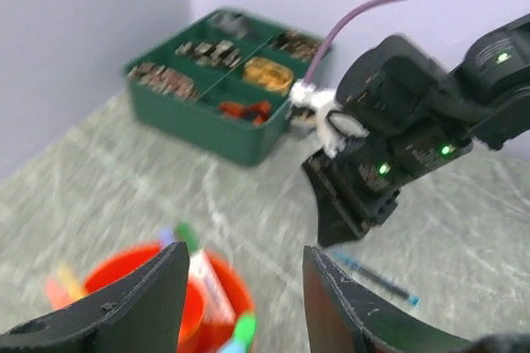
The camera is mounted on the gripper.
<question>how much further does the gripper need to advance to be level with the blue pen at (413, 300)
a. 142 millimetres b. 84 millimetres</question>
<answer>a. 142 millimetres</answer>
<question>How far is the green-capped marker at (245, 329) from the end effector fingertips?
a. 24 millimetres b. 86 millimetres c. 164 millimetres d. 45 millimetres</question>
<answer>c. 164 millimetres</answer>
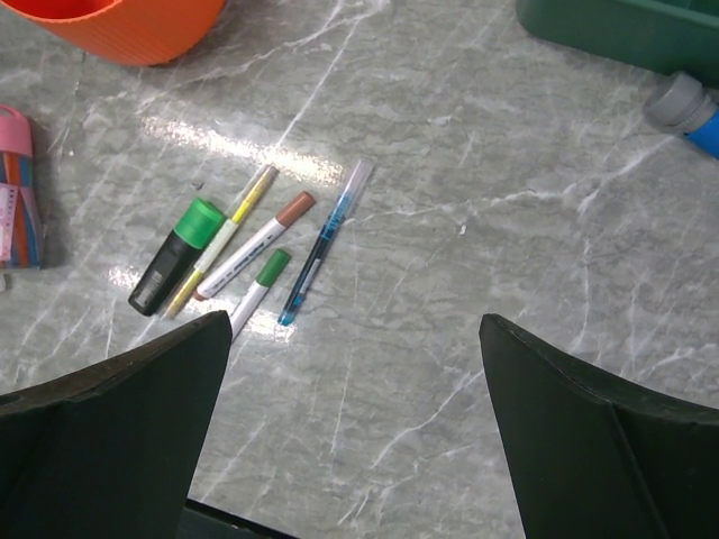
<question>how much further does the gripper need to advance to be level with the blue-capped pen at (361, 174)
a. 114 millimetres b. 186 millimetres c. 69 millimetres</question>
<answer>b. 186 millimetres</answer>
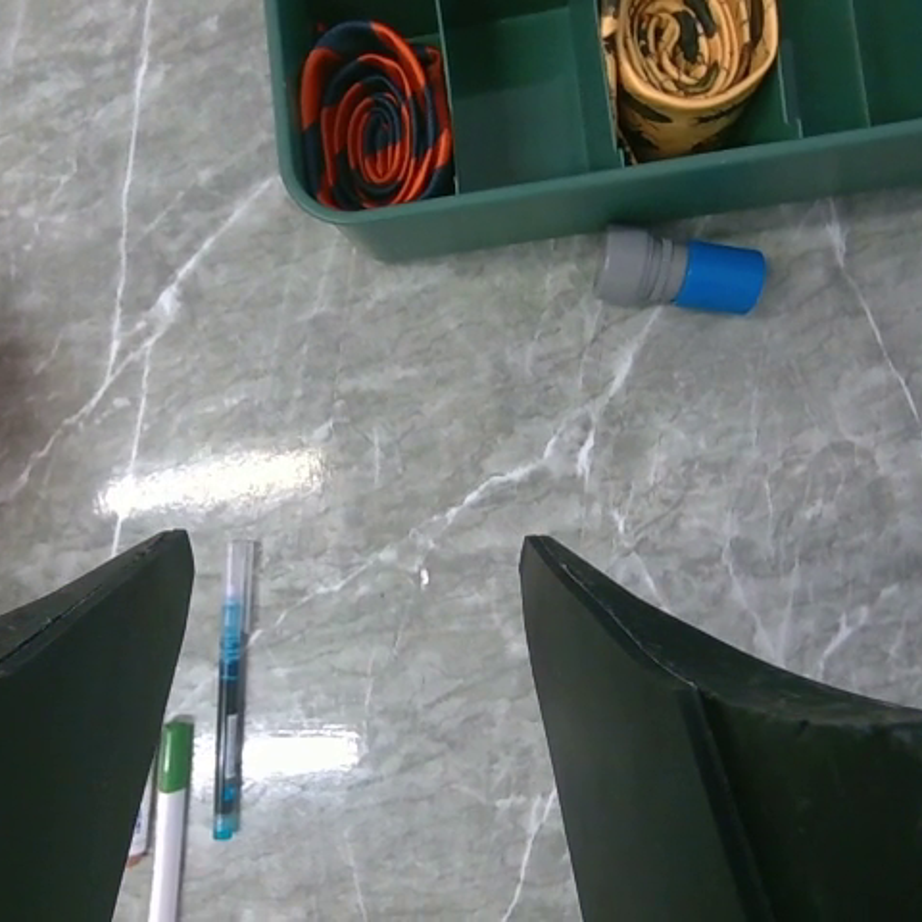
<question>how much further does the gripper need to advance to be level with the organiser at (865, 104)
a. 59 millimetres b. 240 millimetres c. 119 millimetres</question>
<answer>b. 240 millimetres</answer>
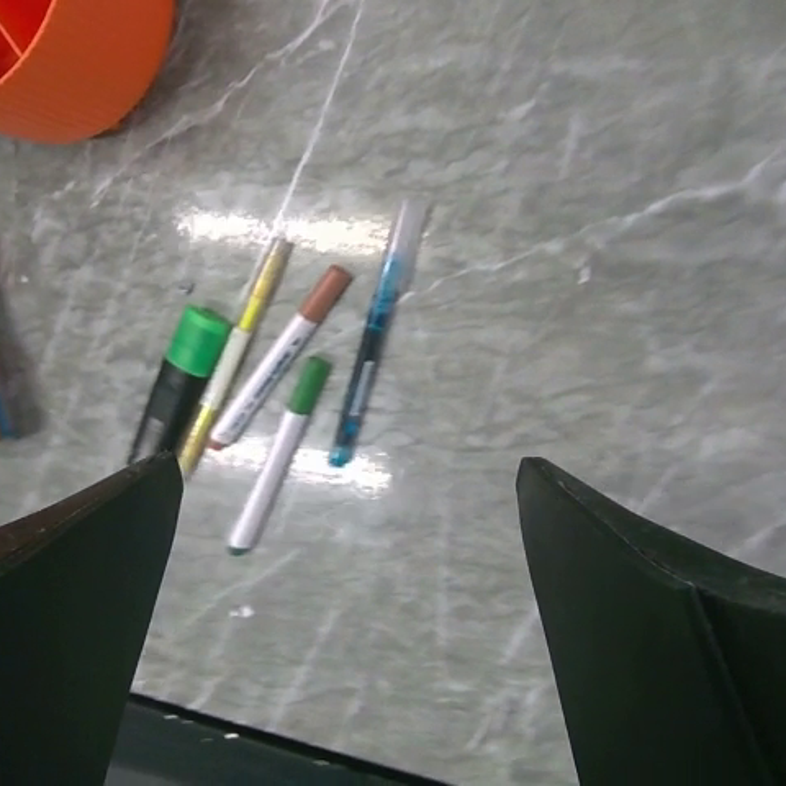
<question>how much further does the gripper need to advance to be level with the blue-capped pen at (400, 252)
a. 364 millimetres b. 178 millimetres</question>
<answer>b. 178 millimetres</answer>
